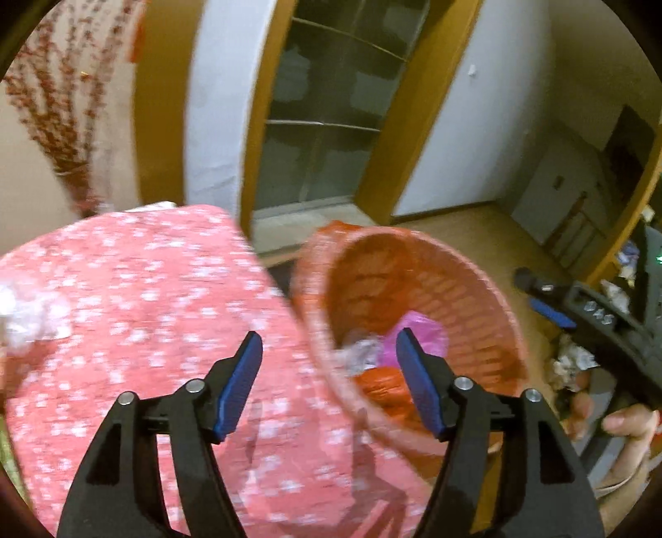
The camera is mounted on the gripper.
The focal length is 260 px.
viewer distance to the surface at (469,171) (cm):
193.7
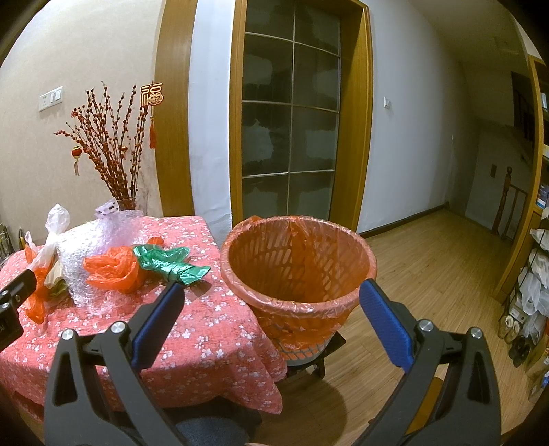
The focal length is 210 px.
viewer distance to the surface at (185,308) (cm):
25.4
